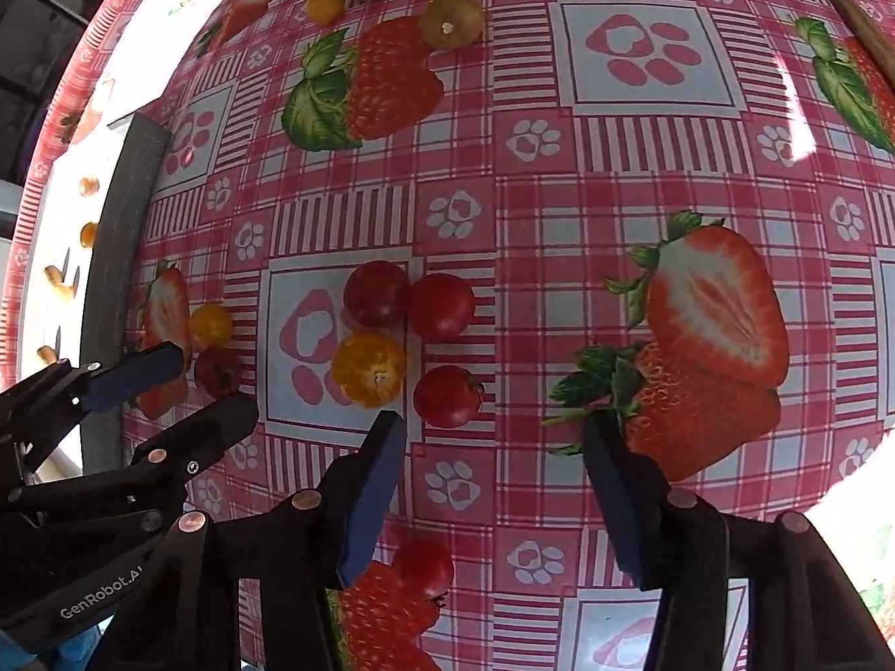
The red cherry tomato seen at (441, 299) sits 5 inches from the camera.
